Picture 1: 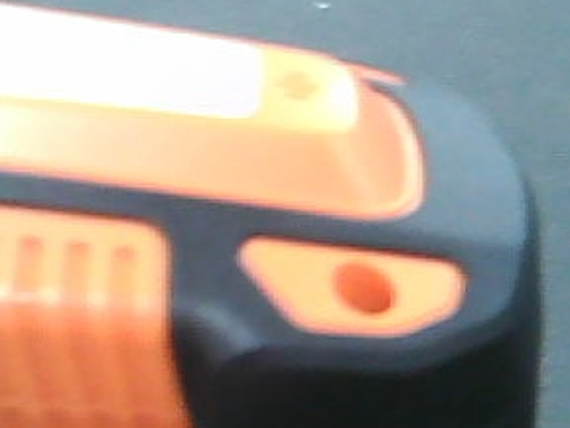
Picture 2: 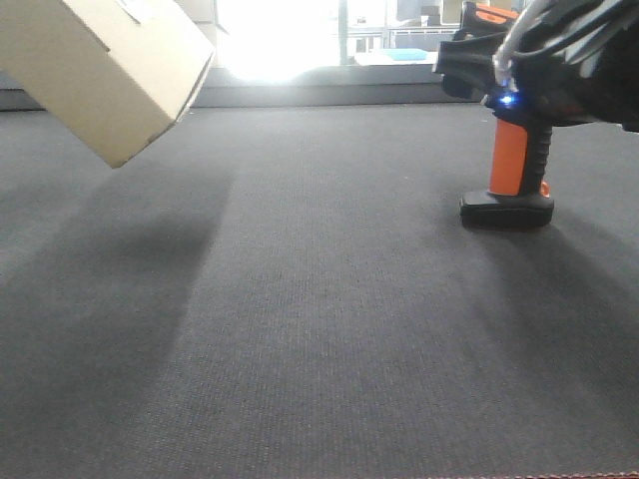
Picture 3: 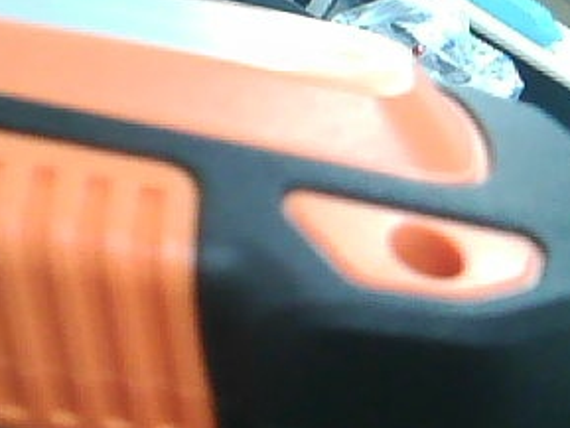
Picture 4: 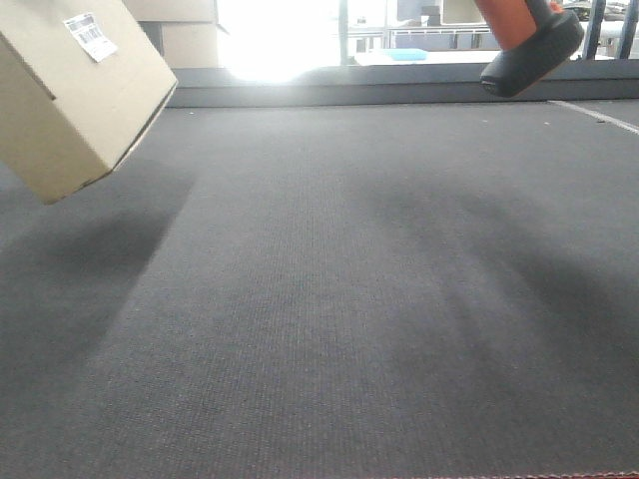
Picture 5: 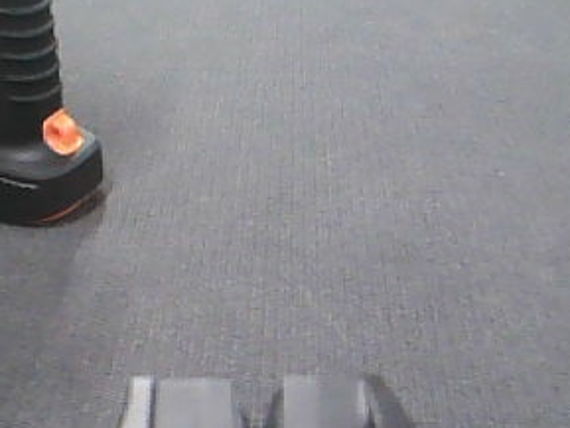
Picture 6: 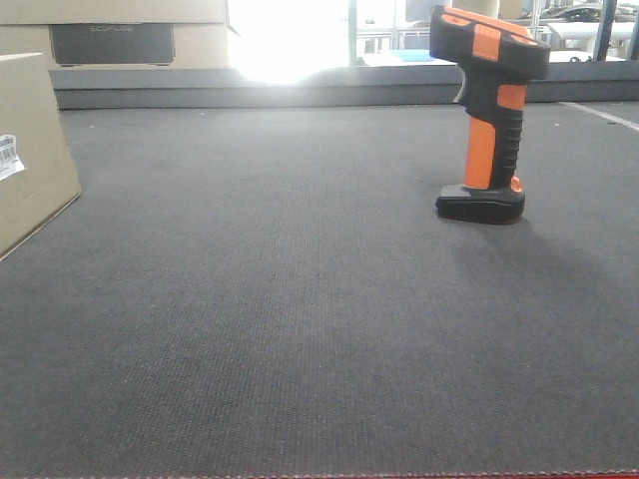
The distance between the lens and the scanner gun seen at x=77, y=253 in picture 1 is 3.3 inches.
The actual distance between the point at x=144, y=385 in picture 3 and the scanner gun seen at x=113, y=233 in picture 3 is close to 0.5 inches.
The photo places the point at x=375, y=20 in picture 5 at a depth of 22.6 inches.
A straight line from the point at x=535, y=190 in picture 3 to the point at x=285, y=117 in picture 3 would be 0.8 inches long.
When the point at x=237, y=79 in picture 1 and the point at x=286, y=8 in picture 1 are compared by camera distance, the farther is the point at x=286, y=8 in picture 1.
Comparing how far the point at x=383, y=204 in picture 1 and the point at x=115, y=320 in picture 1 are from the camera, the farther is the point at x=383, y=204 in picture 1.
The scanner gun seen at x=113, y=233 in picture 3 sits 2.6 inches from the camera.
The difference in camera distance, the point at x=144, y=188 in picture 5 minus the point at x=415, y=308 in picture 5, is 2.8 inches.
